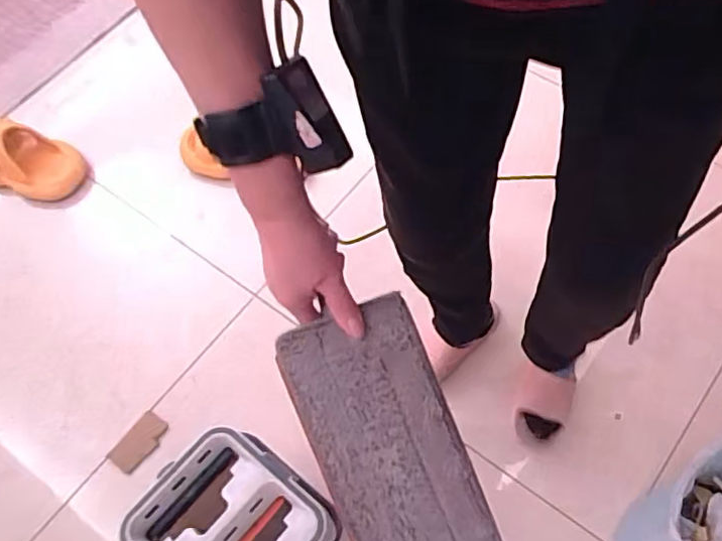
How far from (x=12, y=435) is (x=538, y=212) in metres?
1.084

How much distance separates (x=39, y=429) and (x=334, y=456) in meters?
0.945

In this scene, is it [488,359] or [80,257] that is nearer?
[488,359]

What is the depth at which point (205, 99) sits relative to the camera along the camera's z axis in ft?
1.385

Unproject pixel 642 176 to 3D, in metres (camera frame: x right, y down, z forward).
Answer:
(0.268, -0.088, 0.551)

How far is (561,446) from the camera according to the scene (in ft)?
3.482

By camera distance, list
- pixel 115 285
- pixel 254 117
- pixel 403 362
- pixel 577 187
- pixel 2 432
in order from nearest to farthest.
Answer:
pixel 254 117
pixel 403 362
pixel 577 187
pixel 2 432
pixel 115 285

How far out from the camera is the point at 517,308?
3.602 feet

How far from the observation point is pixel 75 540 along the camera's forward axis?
1064 mm

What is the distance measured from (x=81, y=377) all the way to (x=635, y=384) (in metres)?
1.111

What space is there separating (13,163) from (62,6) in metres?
0.715

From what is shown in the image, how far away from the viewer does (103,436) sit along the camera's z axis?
1164mm

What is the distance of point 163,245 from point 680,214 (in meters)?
1.258

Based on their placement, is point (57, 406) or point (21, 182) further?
point (21, 182)

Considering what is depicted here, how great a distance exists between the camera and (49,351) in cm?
129.1

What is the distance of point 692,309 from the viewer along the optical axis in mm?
1107

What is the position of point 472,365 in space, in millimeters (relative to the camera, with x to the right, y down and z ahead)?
(211, 179, 1081)

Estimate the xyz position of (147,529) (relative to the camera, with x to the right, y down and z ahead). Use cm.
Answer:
(-24.4, 30.0, 67.6)

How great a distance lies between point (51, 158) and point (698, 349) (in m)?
1.475

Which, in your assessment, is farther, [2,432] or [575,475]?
[2,432]

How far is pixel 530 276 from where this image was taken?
3.602 feet

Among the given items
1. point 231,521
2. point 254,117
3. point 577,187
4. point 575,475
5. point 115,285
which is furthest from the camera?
point 115,285

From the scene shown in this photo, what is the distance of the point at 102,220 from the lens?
1517 millimetres
